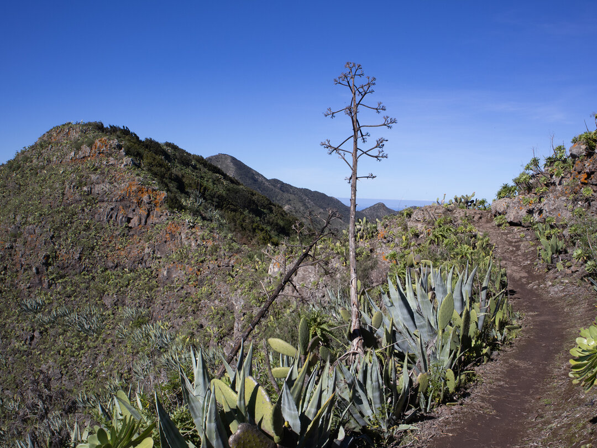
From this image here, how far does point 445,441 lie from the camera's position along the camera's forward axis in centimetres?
355

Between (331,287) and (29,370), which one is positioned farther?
(29,370)

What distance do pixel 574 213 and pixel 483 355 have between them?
768 cm

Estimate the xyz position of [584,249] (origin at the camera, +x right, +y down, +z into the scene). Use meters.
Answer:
(6.67, 0.59, 8.11)

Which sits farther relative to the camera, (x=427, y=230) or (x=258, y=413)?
(x=427, y=230)

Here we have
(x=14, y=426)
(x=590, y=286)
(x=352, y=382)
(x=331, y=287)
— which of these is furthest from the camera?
(x=14, y=426)

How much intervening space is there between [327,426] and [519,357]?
12.8 feet

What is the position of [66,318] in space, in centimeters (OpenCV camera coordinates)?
(-969, 397, 1617)

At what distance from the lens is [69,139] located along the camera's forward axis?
25052 mm

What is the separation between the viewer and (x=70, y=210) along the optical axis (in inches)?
784

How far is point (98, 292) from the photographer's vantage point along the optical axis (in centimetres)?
1706

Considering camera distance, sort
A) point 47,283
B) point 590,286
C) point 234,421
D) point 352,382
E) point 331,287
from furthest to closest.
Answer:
point 47,283, point 331,287, point 590,286, point 352,382, point 234,421

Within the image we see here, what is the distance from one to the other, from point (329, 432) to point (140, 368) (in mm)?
10424

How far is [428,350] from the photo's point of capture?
473 cm

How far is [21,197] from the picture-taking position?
2245 cm

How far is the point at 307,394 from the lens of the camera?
9.74ft

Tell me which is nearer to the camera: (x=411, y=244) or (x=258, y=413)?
(x=258, y=413)

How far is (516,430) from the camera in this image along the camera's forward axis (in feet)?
11.5

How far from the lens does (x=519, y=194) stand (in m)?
13.7

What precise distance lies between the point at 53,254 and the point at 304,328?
752 inches

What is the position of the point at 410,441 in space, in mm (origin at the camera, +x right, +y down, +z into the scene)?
(1144, 2192, 3640)

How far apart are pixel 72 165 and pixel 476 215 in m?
22.0

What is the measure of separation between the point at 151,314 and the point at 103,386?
3.18 metres
